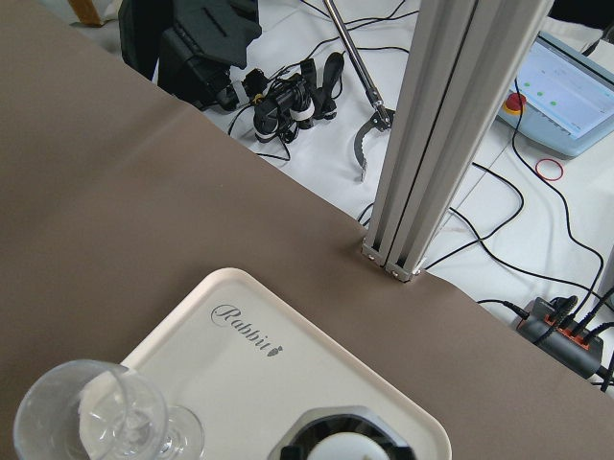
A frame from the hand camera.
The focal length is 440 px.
1. Estimate the camera's range to the spot at (295,185). Measure in cm. Answer in JSON.
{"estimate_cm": 57}
2. Okay, how far behind the spot at (355,340) does the spot at (359,182) sit? Measure in cm. Answer in JSON.
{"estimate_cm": 23}
3. Less than 32 cm between the lens and the spot at (103,100)? Answer in JSON.
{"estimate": false}
4. What depth does the camera see the spot at (436,409) at? Measure in cm. Answer in JSON.
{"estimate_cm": 44}
5. Compute the depth of the spot at (149,122) in camera coordinates. Measure in cm. Answer in JSON.
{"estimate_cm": 63}
6. What's the camera depth reading for the spot at (511,364)? Measure in cm. Answer in JSON.
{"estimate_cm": 46}
7. Give me the direct distance from the spot at (295,185) to the spot at (359,182). Measure in cm. Answer in JSON.
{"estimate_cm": 16}
